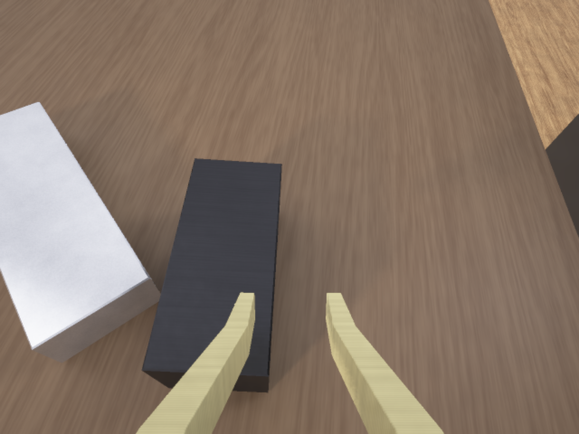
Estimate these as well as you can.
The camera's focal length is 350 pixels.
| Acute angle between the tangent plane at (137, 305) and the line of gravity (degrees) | 0 |
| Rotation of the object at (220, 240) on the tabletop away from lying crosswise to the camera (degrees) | 88 |
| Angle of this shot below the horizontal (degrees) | 56 |
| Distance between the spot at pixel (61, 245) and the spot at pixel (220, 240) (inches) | 4 |
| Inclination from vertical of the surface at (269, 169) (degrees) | 90 |
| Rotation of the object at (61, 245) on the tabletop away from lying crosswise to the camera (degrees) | 51 |
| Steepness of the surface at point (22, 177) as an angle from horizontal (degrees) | 0 |
